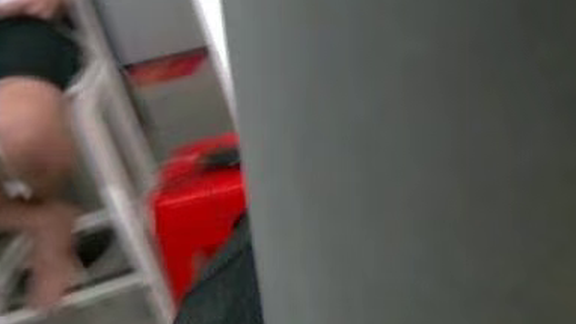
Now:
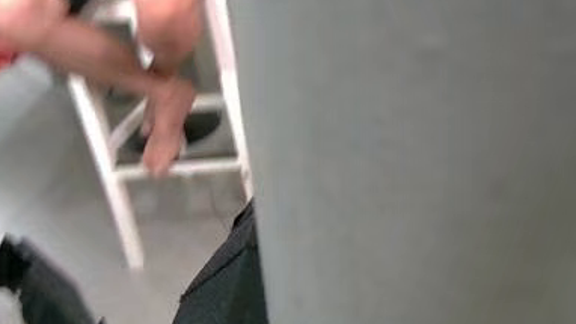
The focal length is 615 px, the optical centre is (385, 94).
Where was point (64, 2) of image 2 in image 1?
out of view
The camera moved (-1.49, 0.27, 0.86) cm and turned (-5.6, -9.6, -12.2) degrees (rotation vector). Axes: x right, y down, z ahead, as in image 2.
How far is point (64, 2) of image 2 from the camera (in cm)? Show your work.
Match in image 1: out of view, so can't triangulate
Depth ≈ 102.6 cm
